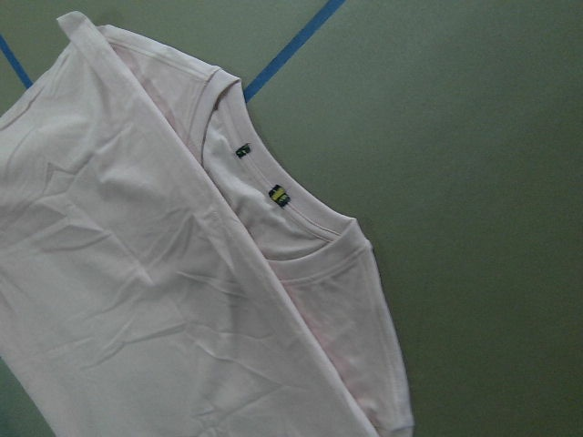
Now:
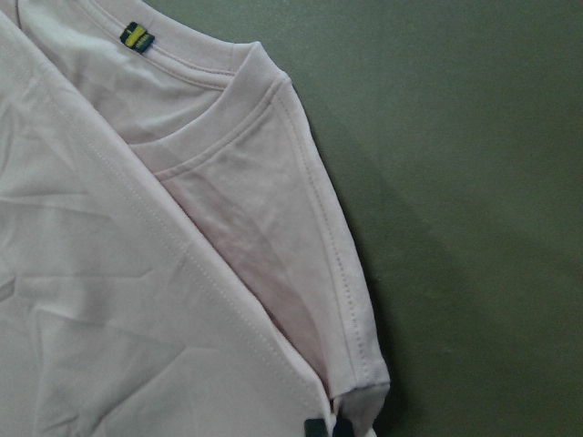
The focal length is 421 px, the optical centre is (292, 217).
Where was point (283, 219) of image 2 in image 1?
[356, 330]
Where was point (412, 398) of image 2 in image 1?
out of view
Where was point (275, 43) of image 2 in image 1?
[366, 220]
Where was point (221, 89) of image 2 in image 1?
[327, 241]
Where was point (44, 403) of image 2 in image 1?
[197, 401]
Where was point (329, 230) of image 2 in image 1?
[383, 346]
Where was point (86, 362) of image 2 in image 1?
[225, 384]
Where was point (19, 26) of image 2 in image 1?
[200, 163]
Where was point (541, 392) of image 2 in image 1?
out of view
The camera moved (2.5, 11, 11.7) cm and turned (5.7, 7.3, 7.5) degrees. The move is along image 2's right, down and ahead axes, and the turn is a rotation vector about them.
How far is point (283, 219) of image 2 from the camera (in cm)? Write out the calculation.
Same point in image 1: (356, 330)
Lens distortion: small
With the camera's turn undone = (356, 330) rotated by (-5.7, -7.3, -7.5) degrees = (320, 368)
Shift in y = 368 - 219 = 149 px
Pixels from centre = 368 - 217 = 151 px
Depth = (focal length · move down - pixels from centre · move ahead) / shift = (421 · 11 - 151 · 11.7) / 149 = (4631 - 1766.7) / 149 = 2864.3 / 149 = 19.2 cm
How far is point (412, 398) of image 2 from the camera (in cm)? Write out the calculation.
Same point in image 1: out of view, so can't triangulate
Estimated depth ≈ 17.6 cm
